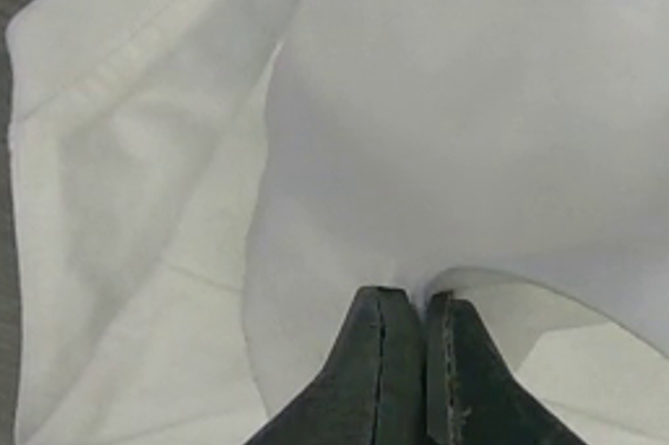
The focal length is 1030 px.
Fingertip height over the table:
0.110 metres
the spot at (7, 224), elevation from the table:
0.000 metres
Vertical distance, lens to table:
0.256 metres
